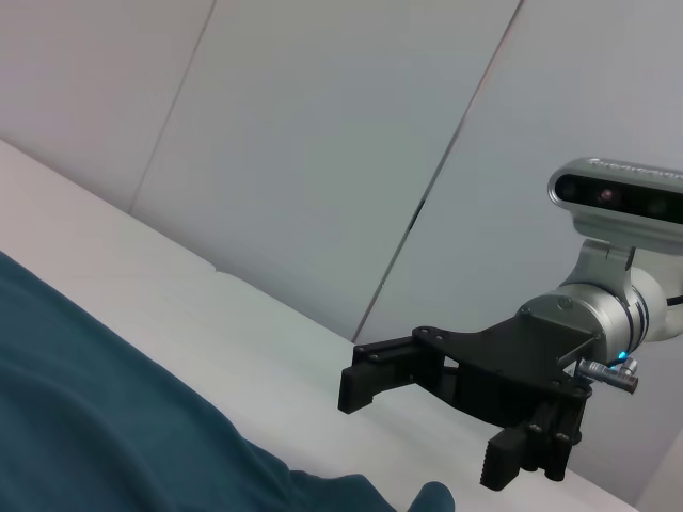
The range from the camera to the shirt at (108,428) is 0.37 m.
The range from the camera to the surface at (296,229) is 0.87 m.
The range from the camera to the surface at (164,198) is 0.93 m.
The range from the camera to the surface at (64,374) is 0.43 m.
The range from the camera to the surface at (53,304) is 0.52 m.
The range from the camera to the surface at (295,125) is 0.87 m.
